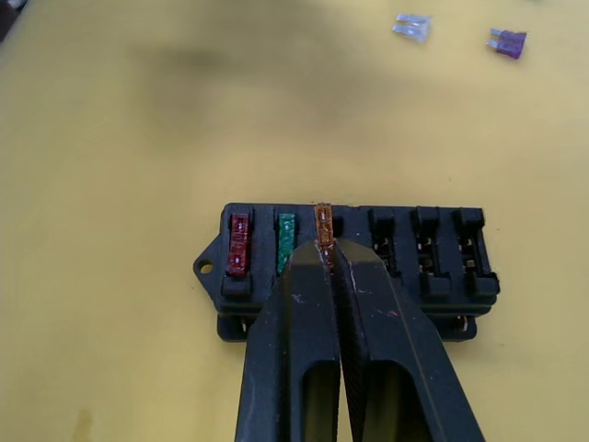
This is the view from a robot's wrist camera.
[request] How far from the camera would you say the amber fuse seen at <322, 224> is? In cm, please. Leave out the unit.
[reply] 11.1
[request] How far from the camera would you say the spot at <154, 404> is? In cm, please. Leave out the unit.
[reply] 12.2
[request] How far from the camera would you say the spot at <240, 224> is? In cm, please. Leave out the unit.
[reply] 12.1
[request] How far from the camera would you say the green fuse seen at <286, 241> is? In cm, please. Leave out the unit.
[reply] 12.0
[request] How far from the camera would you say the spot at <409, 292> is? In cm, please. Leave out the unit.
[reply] 11.6
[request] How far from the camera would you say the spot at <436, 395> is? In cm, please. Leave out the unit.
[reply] 5.6
